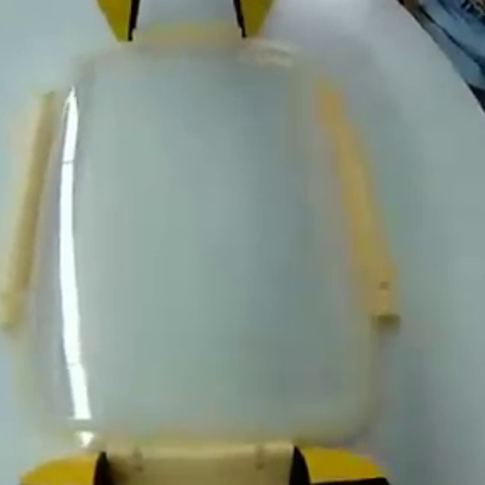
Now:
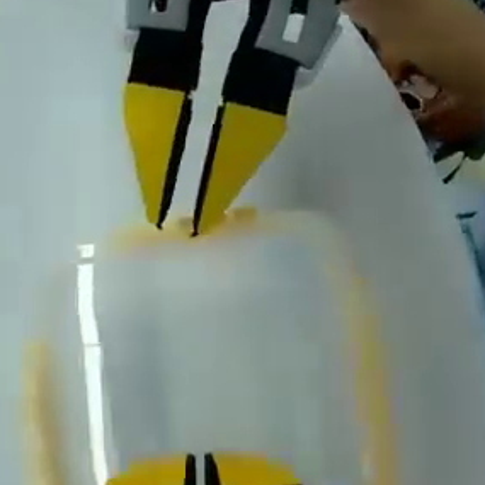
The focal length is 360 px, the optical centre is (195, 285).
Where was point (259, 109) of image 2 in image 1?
moved
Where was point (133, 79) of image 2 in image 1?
moved
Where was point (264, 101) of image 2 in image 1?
moved
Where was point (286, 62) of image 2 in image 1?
moved
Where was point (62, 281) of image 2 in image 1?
out of view
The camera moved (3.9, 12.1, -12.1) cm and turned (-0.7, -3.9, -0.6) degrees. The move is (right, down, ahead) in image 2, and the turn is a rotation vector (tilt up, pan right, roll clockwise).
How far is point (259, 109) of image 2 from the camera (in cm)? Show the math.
In image 1: it moved, so can't triangulate
Depth ≈ 10.8 cm
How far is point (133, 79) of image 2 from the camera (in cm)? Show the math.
In image 1: it moved, so can't triangulate
Depth ≈ 10.6 cm
